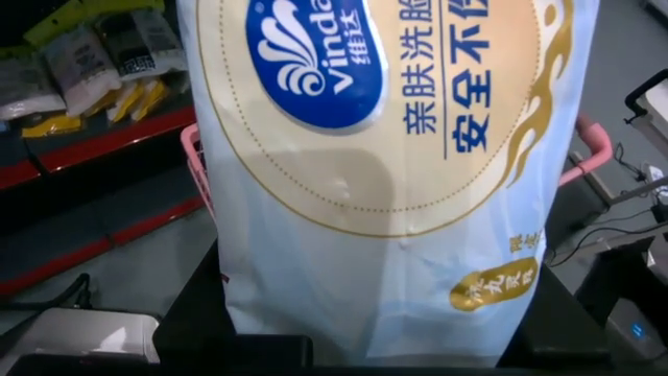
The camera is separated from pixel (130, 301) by 107.0 centimetres.
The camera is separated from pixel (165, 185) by 110.7 centimetres.
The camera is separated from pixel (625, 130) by 204.3 centimetres.
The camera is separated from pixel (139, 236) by 110.5 centimetres.
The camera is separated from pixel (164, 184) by 110.7 centimetres.
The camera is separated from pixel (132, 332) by 83.4 centimetres.
